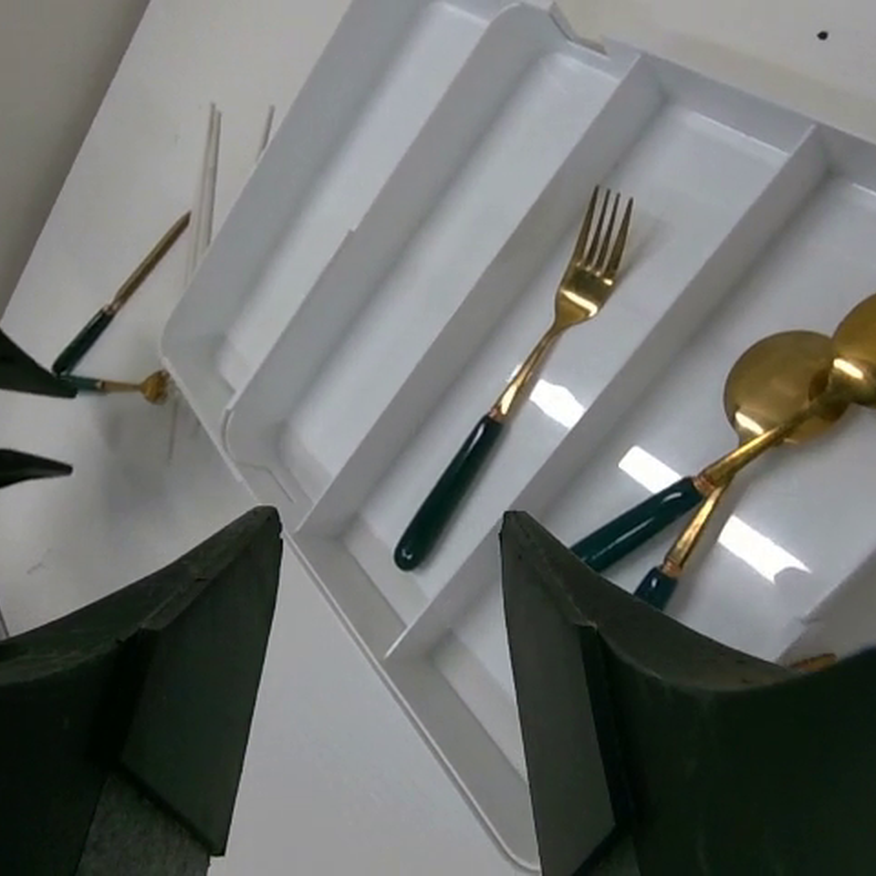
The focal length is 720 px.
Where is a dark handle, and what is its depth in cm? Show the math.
Location: (438, 510)
Endpoints: (401, 568), (493, 418)
Apparent size = sqrt((493 - 401)^2 + (568 - 418)^2) = 176 px
Physical size: about 8.3 cm
Depth = focal length * physical size / apparent size = 720 * 8.3 / 176 = 34.0 cm
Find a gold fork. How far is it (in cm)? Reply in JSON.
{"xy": [592, 272], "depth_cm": 31.1}
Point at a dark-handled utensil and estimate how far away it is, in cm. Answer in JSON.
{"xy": [73, 354], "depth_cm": 59.4}
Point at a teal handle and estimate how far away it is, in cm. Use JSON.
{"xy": [657, 584], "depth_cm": 26.0}
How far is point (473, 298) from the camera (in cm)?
31.9
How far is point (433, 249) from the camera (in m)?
0.373
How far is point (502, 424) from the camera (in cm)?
32.2
